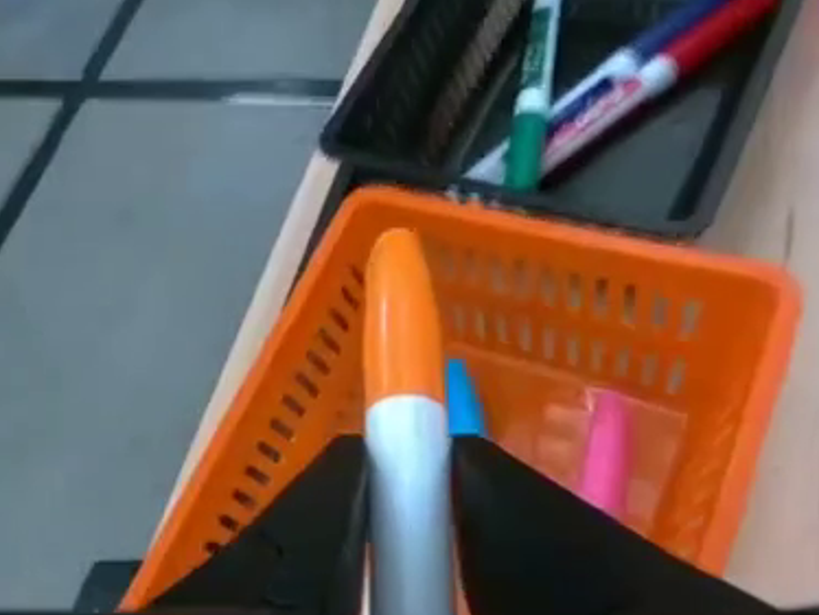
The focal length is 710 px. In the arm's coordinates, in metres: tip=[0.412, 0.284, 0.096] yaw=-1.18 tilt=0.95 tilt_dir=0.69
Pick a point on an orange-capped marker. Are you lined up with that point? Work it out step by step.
Orange-capped marker: pixel (406, 441)
Spot straight below the gripper: (414, 471)
Gap right in the picture ≈ 0.003 m
Gap up in the picture ≈ 0.001 m
Picture right, in the arm's axes = (cos(yaw), sin(yaw)) = (cos(-1.18), sin(-1.18)) = (0.381, -0.925)
Picture up, in the arm's axes = (-sin(yaw), cos(yaw)) = (0.925, 0.381)
Move = gap right × picture right + gap up × picture up = 0.003 × (0.381, -0.925) + 0.001 × (0.925, 0.381) = (0.002, -0.002) m
Target = tip + move = (0.412, 0.284) + (0.002, -0.002) = (0.414, 0.282) m
Length of the move = √(0.002² + (-0.002)²) = 0.003 m
Lined up (within 0.02 m)? 0.003 < 0.02, so yes
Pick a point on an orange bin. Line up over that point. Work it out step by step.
Orange bin: pixel (673, 322)
Spot straight below the gripper: (414, 471)
Gap right in the picture ≈ 0.048 m
Gap up in the picture ≈ 0.055 m
Picture right, in the arm's axes = (cos(yaw), sin(yaw)) = (cos(-1.18), sin(-1.18)) = (0.381, -0.925)
Picture up, in the arm's axes = (-sin(yaw), cos(yaw)) = (0.925, 0.381)
Move = gap right × picture right + gap up × picture up = 0.048 × (0.381, -0.925) + 0.055 × (0.925, 0.381) = (0.069, -0.023) m
Target = tip + move = (0.412, 0.284) + (0.069, -0.023) = (0.481, 0.261) m
Length of the move = √(0.069² + (-0.023)²) = 0.073 m
Lined up already (within 0.02 m)? 0.073 ≥ 0.02, so no
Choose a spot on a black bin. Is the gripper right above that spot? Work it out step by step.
Black bin: pixel (651, 163)
Spot straight below the gripper: (414, 471)
Gap right in the picture ≈ 0.058 m
Gap up in the picture ≈ 0.133 m
Picture right, in the arm's axes = (cos(yaw), sin(yaw)) = (cos(-1.18), sin(-1.18)) = (0.381, -0.925)
Picture up, in the arm's axes = (-sin(yaw), cos(yaw)) = (0.925, 0.381)
Move = gap right × picture right + gap up × picture up = 0.058 × (0.381, -0.925) + 0.133 × (0.925, 0.381) = (0.145, -0.003) m
Target = tip + move = (0.412, 0.284) + (0.145, -0.003) = (0.557, 0.281) m
Length of the move = √(0.145² + (-0.003)²) = 0.145 m
Lined up (within 0.02 m)? 0.145 ≥ 0.02, so no
